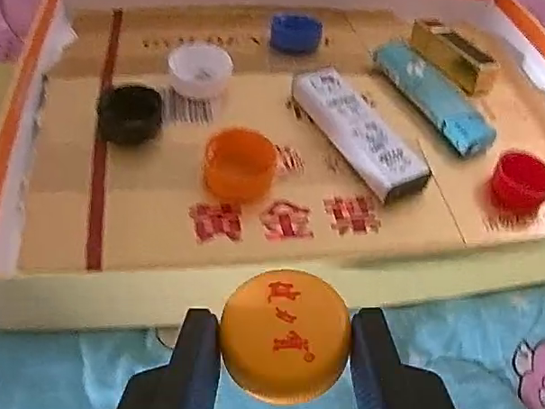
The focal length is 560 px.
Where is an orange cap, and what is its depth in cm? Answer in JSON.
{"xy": [286, 343], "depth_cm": 11.4}
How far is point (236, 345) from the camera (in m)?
0.11
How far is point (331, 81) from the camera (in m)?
0.27
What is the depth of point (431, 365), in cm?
18.1
